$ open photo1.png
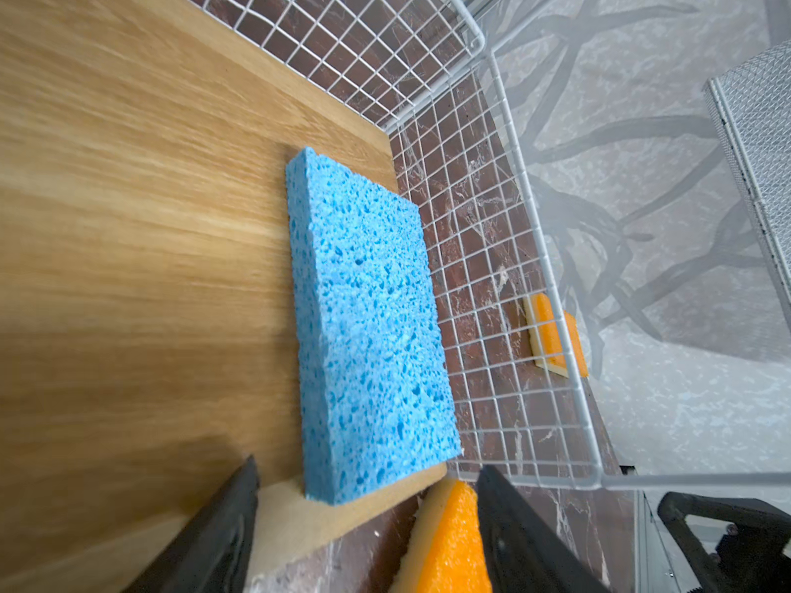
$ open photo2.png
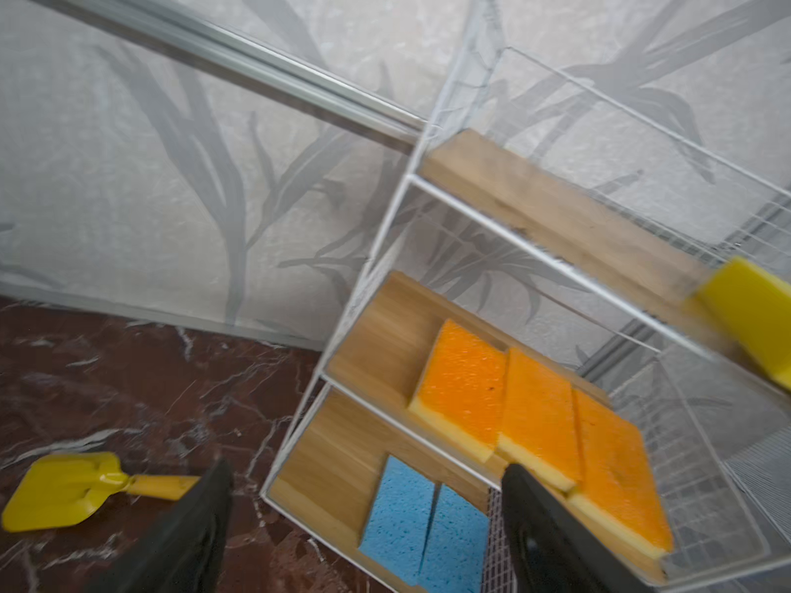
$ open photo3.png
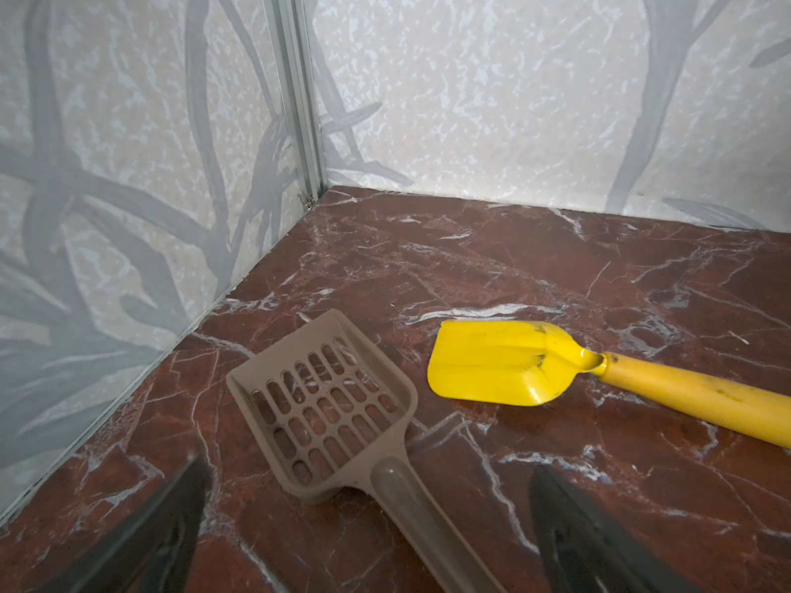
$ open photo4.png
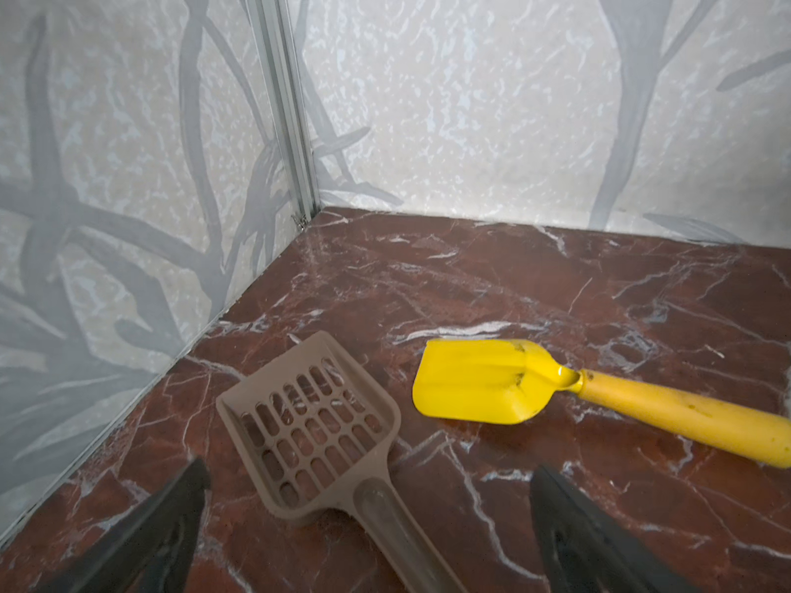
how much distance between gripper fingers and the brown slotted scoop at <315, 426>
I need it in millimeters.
139 millimetres

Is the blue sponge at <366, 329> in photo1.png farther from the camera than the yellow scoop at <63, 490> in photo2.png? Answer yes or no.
No

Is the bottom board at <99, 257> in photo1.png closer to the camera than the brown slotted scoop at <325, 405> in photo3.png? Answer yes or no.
Yes

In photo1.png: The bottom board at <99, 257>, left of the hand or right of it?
Left

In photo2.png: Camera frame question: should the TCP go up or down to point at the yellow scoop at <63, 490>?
Down

